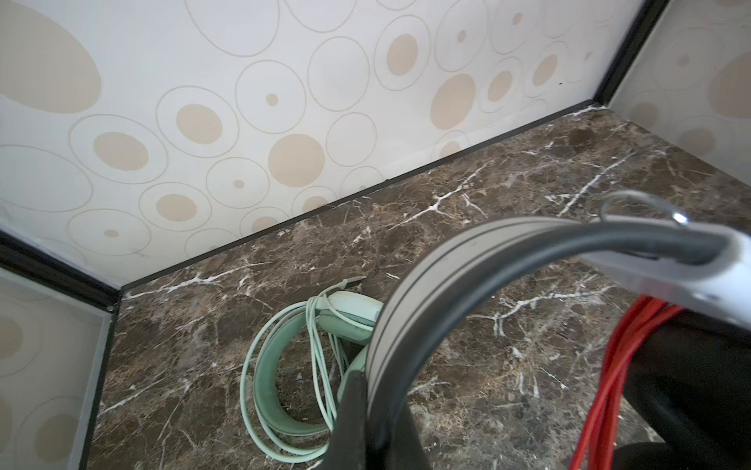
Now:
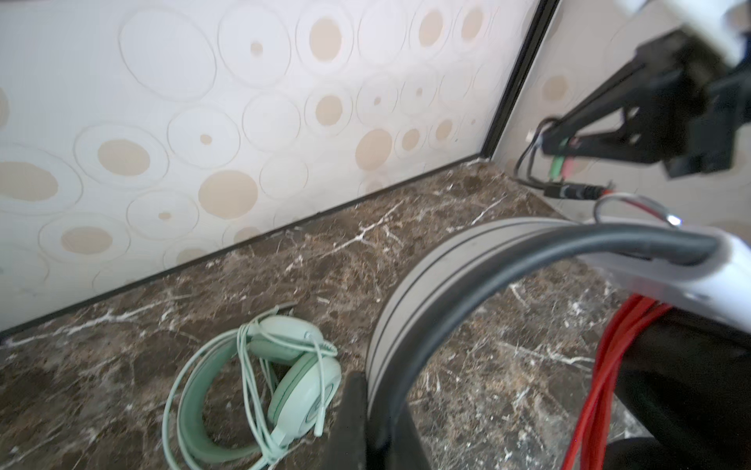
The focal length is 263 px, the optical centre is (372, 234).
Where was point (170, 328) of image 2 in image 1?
[247, 294]
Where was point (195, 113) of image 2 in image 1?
[260, 69]
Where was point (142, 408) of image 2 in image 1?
[225, 367]
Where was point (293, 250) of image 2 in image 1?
[361, 220]
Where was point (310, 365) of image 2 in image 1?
hidden
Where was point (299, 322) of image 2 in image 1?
[366, 300]
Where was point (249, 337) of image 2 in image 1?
[317, 311]
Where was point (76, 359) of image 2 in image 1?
[174, 315]
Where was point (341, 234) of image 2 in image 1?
[412, 203]
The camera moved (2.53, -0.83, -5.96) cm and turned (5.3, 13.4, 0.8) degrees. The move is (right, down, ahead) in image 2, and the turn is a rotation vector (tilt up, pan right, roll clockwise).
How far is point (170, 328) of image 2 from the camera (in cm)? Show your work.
Same point in image 1: (247, 294)
Lens distortion: small
With the camera's turn undone = (247, 294) rotated by (-5.3, -13.4, -0.8) degrees = (156, 335)
Parallax in x = 156 - 170 = -14 px
Pixels from centre = 156 - 372 = -216 px
Depth = (focal length * move right - pixels from centre * move ahead) / parallax = (263 * 2.53 - (-216) * (-5.96)) / (-14) = (665.39 - 1287.36) / (-14) = -621.97 / (-14) = 44.4 cm
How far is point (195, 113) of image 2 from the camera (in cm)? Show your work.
Same point in image 1: (260, 69)
Lens distortion: small, but non-square pixels can throw off triangulation
Depth by eye ≈ 40.5 cm
